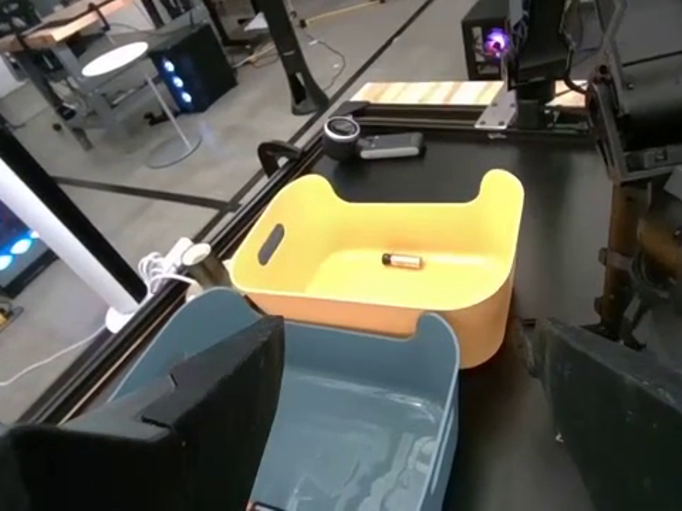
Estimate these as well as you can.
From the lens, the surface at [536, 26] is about 53 cm away.
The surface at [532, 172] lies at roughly 64 cm from the camera.
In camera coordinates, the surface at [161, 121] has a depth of 377 cm.
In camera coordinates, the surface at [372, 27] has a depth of 398 cm.
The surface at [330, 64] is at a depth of 361 cm.
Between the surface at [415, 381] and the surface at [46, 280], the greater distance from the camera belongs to the surface at [46, 280].
